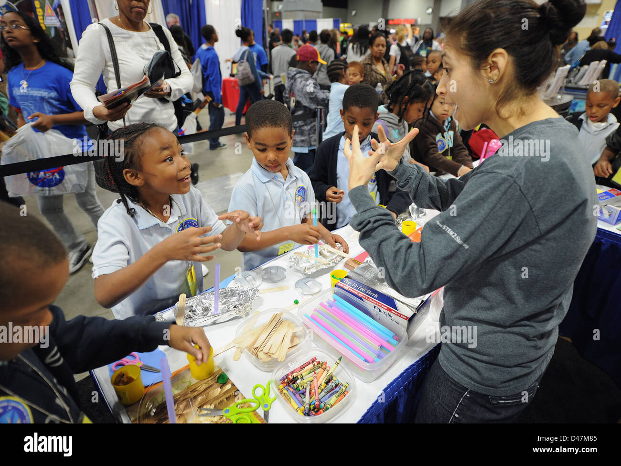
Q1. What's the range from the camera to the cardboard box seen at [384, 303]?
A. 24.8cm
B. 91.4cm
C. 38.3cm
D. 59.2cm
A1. B. 91.4cm

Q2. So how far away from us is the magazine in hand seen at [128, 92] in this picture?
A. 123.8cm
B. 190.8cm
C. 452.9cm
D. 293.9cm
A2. A. 123.8cm

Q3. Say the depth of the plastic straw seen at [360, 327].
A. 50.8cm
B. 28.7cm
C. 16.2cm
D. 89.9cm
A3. D. 89.9cm

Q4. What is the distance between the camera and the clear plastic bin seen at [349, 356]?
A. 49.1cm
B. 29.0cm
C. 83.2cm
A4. C. 83.2cm

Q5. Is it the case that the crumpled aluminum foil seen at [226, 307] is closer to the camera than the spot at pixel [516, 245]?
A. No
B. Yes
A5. A. No

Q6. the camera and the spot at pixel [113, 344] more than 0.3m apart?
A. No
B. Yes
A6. B. Yes

